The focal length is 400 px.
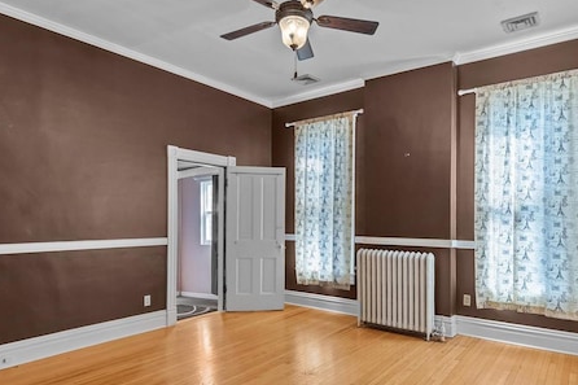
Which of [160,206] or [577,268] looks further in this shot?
[160,206]

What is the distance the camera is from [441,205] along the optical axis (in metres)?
4.39

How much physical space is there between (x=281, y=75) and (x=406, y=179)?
2.07 m

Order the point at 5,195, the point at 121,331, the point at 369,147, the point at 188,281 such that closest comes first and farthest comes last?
the point at 5,195 < the point at 121,331 < the point at 369,147 < the point at 188,281

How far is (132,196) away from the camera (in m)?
4.47

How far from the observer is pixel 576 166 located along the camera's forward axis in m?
3.67

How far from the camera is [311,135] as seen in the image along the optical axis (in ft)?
18.9

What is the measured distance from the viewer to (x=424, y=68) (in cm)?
466

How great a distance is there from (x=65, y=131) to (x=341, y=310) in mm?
3901

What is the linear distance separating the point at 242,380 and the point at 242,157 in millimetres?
3436

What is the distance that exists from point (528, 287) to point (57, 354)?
182 inches

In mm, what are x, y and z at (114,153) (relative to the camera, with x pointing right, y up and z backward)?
(-1876, 407, -4358)

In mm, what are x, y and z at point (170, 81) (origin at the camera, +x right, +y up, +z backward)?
(-1427, 1329, -4940)

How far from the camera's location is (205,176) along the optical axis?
6938 millimetres

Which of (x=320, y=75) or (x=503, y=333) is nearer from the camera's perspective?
(x=503, y=333)

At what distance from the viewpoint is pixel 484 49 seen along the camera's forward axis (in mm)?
4324

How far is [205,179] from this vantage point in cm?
694

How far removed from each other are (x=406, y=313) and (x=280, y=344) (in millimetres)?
1444

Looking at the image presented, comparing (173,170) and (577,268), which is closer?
(577,268)

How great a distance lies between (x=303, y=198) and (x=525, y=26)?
10.6 feet

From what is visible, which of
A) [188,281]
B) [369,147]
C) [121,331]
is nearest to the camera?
[121,331]

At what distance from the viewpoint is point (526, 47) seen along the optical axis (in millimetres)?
4104

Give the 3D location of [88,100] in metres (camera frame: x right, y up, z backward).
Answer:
(-2.05, 0.93, -4.19)
